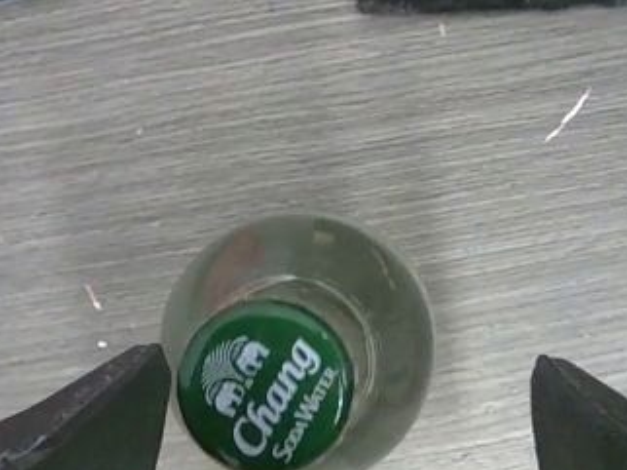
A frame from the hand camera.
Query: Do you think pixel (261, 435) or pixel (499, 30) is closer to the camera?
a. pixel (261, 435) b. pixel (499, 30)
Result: a
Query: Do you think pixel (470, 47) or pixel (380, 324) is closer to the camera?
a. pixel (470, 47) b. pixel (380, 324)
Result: b
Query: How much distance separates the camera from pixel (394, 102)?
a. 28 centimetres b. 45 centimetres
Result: a
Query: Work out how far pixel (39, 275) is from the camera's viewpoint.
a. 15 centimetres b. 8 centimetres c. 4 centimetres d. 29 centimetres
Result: d
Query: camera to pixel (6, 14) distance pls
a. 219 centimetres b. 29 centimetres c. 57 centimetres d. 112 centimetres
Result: b
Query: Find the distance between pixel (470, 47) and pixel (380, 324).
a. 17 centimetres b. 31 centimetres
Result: a
